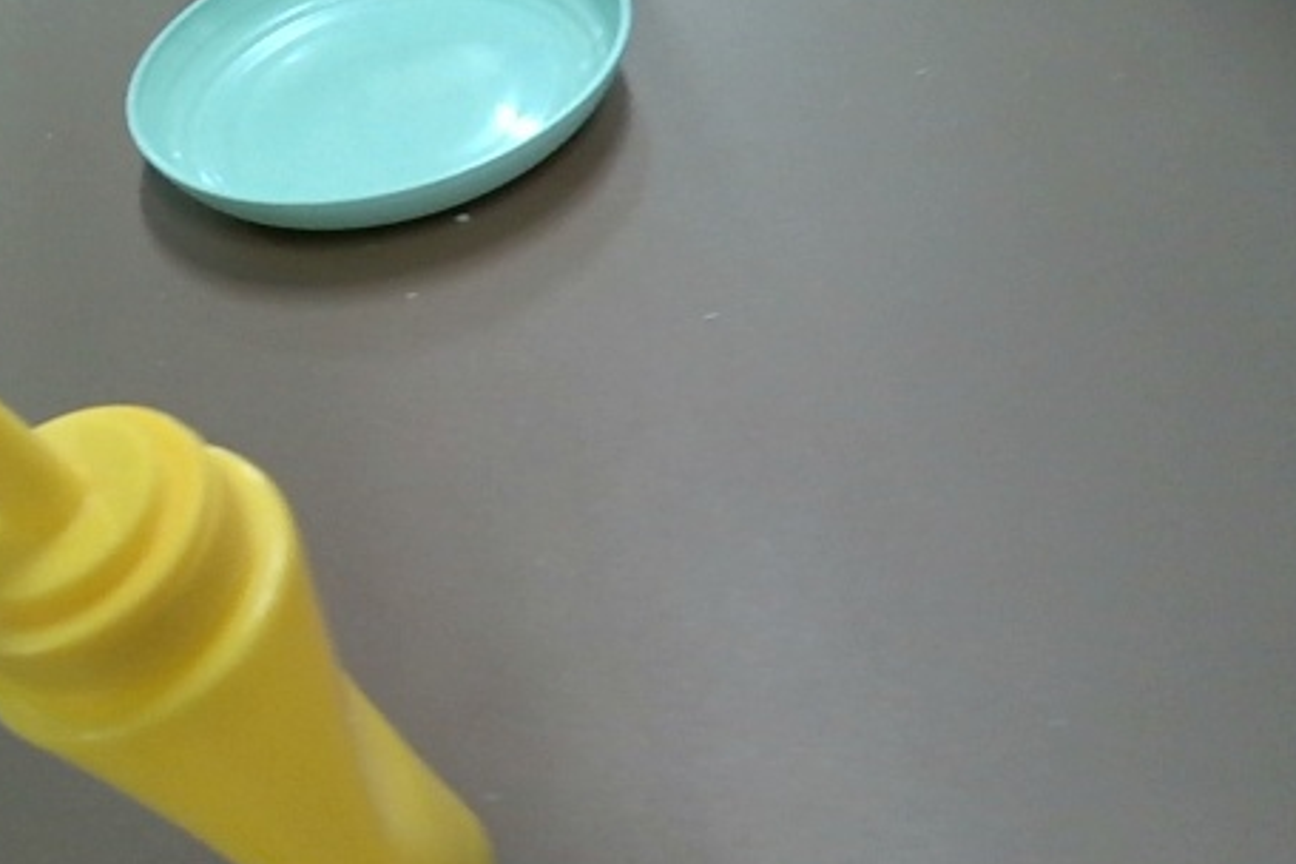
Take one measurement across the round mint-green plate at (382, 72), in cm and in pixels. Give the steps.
Physical span: about 19.4 cm
Edges: (136, 140), (630, 9)
Span in the image = sqrt((630 - 136)^2 + (140 - 9)^2) = 511 px
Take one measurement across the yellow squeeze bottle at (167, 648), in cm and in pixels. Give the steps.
Physical span: about 4.5 cm
Edges: (80, 766), (280, 497)
Span in the image = sqrt((280 - 80)^2 + (766 - 497)^2) = 335 px
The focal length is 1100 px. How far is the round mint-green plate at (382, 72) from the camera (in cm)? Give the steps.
Depth = focal length * physical span / span in the image = 1100 * 19.4 / 511 = 41.8 cm
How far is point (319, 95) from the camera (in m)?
0.447
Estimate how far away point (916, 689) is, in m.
0.268
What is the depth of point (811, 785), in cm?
25.8
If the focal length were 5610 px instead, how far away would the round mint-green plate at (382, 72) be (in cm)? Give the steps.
Depth = focal length * physical span / span in the image = 5610 * 19.4 / 511 = 213.0 cm
